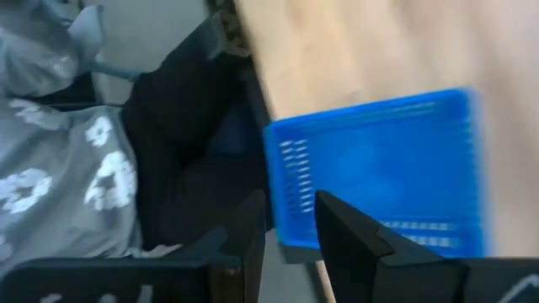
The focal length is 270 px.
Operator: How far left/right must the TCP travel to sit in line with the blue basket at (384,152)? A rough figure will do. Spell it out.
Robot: Right: ten centimetres
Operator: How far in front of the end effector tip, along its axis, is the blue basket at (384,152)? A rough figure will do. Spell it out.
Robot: Fourteen centimetres
